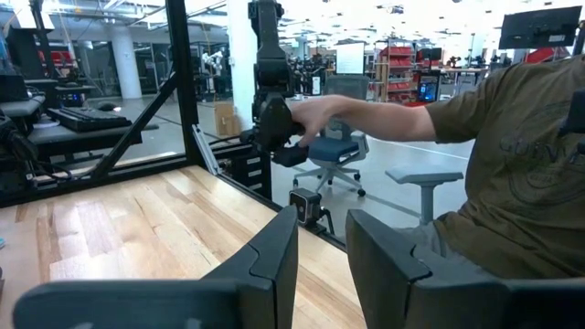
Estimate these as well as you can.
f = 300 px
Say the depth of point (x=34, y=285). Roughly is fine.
36cm
